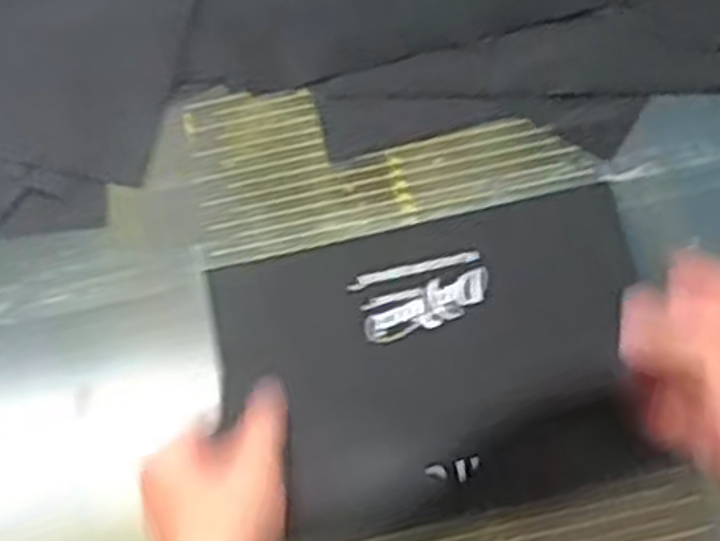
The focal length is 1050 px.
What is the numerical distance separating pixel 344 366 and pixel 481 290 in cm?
11.1

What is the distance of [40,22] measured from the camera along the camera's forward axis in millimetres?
804

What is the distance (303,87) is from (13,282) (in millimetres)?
255

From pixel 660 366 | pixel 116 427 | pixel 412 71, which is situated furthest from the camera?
pixel 412 71

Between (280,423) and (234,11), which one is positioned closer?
(280,423)

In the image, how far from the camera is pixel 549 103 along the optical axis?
0.775 meters

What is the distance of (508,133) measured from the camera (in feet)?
2.539

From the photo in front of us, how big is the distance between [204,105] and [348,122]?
4.28 inches

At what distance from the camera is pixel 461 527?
26.73 inches

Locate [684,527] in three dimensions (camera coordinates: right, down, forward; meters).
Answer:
(0.208, 0.165, 0.669)

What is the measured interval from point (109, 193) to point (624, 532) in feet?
1.408

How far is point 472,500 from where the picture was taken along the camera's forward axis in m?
0.683

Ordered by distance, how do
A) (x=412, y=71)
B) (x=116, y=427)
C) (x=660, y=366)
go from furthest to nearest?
(x=412, y=71)
(x=116, y=427)
(x=660, y=366)

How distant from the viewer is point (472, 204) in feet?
2.458

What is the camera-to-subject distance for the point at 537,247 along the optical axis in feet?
2.419

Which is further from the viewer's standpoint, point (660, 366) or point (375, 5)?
point (375, 5)

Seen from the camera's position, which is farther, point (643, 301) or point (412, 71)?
point (412, 71)

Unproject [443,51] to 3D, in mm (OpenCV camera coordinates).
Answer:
(63, -165, 791)

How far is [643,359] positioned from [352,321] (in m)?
0.255

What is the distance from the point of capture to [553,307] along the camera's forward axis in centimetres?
72.7

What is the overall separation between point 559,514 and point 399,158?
0.279 meters

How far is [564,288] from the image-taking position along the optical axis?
0.730 metres

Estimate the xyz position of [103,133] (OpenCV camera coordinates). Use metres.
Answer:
(-0.191, -0.102, 0.779)
